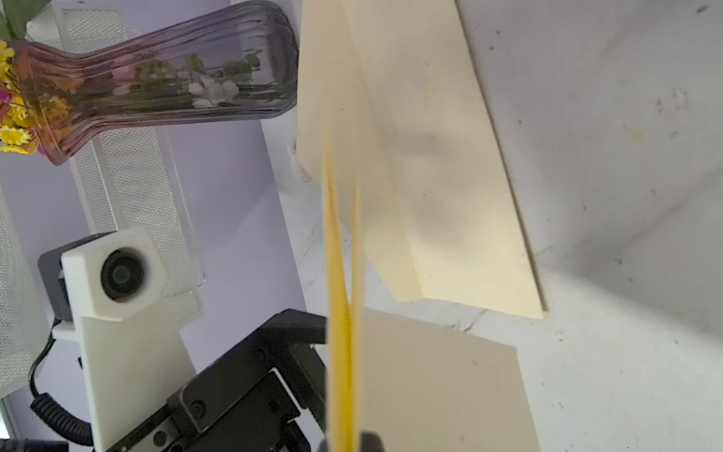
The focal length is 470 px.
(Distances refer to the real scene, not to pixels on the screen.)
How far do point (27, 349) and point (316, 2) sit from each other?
0.491 meters

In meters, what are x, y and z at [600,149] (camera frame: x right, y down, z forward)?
(0.085, -0.026, 0.168)

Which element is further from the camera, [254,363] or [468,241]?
[468,241]

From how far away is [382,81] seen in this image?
0.942ft

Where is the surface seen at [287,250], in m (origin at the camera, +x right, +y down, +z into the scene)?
(-0.112, 0.032, 0.698)

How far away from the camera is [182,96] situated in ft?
1.286

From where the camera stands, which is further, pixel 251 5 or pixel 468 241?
pixel 251 5

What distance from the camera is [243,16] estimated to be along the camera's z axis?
40.0cm

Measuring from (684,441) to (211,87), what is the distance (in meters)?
0.381

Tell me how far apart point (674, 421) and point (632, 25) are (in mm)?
130

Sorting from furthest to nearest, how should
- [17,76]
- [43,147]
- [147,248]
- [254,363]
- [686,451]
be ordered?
1. [43,147]
2. [17,76]
3. [254,363]
4. [147,248]
5. [686,451]

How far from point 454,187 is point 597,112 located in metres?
0.097

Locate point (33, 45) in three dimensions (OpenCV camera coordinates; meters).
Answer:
(-0.254, -0.131, 0.344)

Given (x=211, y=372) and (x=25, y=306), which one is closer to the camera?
(x=211, y=372)

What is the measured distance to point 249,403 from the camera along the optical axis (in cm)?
22.9

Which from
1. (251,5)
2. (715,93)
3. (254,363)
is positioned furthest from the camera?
(251,5)

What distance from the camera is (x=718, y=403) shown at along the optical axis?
0.158 metres

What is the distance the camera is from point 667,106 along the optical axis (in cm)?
14.2

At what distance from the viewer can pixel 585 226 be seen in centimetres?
18.4

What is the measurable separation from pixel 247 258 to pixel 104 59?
1.169 ft

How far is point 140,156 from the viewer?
0.480m

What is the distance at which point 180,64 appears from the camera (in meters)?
0.388

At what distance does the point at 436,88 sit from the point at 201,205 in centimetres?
47.7
